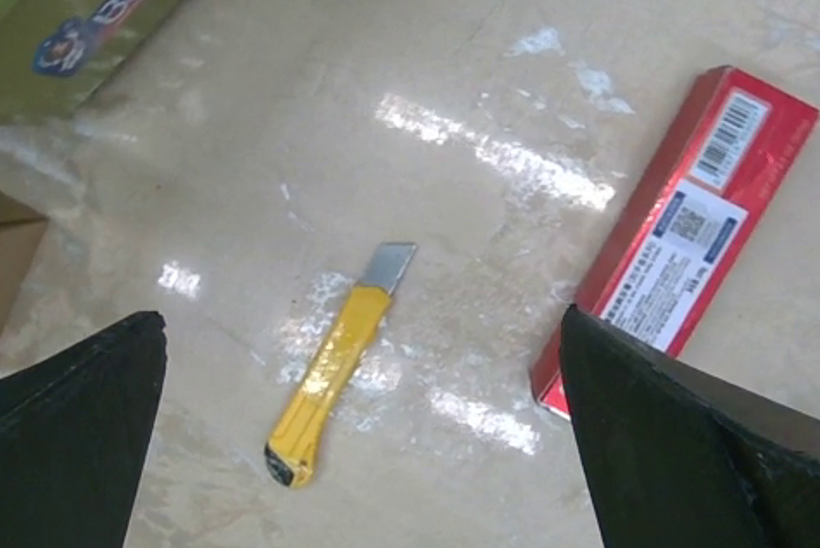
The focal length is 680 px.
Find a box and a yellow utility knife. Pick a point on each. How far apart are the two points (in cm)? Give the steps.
Box: at (734, 140), depth ≈ 31.7 cm
Yellow utility knife: at (292, 443), depth ≈ 39.3 cm
Gap in the image plane ≈ 27.1 cm
Depth gap = 39.3 − 31.7 = 7.6 cm
Distance = √(gap in the image plane² + depth gap²) = √(27.1² + 7.6²) = 28.1 cm
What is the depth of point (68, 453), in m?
0.100
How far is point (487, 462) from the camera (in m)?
0.393
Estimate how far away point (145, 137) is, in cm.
39.3
